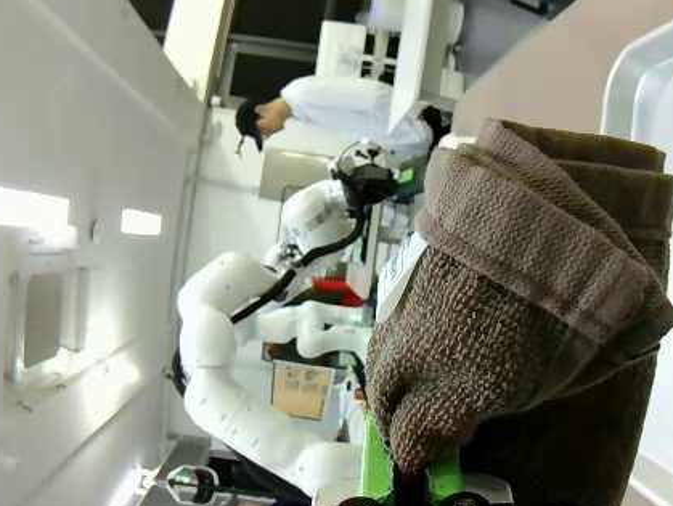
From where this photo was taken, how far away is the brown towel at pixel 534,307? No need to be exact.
5 inches

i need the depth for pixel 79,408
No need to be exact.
146 inches

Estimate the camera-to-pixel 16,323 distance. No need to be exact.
109 inches

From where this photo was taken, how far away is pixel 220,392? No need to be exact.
41 inches

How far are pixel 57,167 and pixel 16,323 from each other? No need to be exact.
36 inches

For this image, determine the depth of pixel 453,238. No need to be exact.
5 inches

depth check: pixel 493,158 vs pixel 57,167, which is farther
Pixel 57,167

